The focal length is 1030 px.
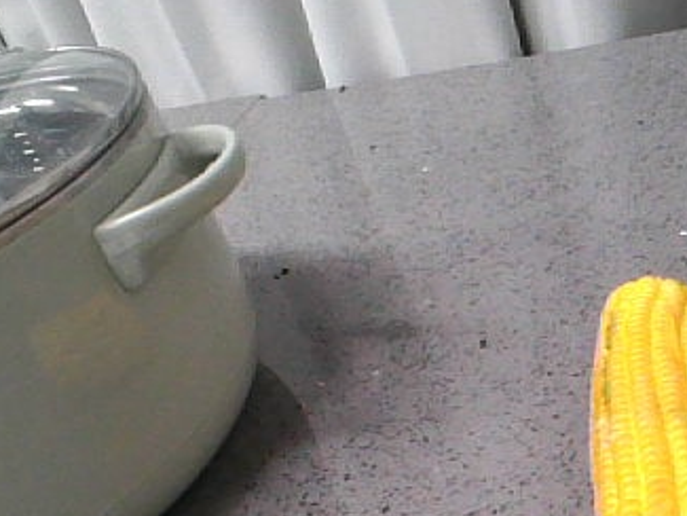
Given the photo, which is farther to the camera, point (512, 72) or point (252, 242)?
point (512, 72)

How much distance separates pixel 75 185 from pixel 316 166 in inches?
12.60

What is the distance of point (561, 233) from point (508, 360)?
9.8cm

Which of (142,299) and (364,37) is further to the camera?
(364,37)

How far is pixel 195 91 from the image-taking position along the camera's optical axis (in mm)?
830

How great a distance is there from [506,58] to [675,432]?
48.2 cm

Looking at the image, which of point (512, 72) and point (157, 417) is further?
point (512, 72)

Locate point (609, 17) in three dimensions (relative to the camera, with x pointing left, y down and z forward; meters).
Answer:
(-0.178, -0.160, 0.690)

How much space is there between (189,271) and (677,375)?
0.178 metres

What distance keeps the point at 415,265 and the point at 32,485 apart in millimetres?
228

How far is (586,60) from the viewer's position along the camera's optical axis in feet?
2.198

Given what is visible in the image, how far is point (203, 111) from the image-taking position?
814 millimetres

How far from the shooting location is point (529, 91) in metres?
0.654

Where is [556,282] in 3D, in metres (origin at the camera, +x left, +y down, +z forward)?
(-0.096, 0.011, 0.459)

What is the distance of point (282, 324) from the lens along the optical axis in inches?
19.90

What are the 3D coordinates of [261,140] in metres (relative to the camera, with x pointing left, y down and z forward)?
(0.056, -0.080, 0.724)

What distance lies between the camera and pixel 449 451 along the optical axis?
0.384 metres

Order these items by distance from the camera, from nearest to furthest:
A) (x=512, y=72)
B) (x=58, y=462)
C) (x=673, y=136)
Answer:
(x=58, y=462)
(x=673, y=136)
(x=512, y=72)

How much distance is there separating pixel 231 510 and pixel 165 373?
62mm

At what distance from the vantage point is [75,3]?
83.8cm

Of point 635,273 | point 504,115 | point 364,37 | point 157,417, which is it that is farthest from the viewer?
point 364,37

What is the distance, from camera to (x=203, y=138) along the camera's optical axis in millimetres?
384

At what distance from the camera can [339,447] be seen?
0.408m
